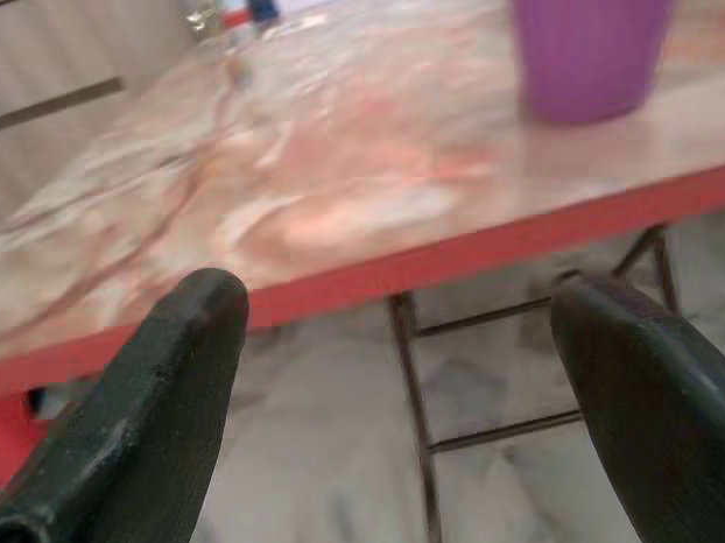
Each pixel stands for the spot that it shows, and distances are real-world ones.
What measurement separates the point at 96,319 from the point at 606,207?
243 mm

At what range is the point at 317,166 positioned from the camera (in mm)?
299

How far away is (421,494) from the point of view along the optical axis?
81.0 cm

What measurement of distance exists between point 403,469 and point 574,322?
81.4 cm

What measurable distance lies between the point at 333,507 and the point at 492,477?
27.6cm

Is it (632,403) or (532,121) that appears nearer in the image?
(632,403)

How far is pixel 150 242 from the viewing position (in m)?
0.283

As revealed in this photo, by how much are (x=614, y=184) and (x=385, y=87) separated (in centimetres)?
23.1

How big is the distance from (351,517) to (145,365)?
84.4 centimetres

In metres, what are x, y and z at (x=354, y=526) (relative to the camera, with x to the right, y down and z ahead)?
(-0.013, 0.430, 0.798)

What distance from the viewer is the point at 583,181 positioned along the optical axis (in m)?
0.212

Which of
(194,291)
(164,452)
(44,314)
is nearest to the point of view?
(164,452)

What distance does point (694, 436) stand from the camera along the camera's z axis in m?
0.061

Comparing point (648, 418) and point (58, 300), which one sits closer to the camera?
point (648, 418)

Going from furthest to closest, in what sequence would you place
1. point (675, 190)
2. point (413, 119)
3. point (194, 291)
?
1. point (413, 119)
2. point (675, 190)
3. point (194, 291)

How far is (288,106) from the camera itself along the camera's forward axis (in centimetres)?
41.6

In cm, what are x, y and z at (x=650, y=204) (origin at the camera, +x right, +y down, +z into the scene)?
(12.4, -2.9, 20.2)

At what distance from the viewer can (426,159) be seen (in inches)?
10.52

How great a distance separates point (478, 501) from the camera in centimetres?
78.3

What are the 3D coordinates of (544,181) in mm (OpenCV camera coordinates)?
(85, -42, 219)

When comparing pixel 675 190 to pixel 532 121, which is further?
pixel 532 121

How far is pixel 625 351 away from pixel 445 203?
16.0 cm

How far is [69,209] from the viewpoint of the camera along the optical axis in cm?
37.8
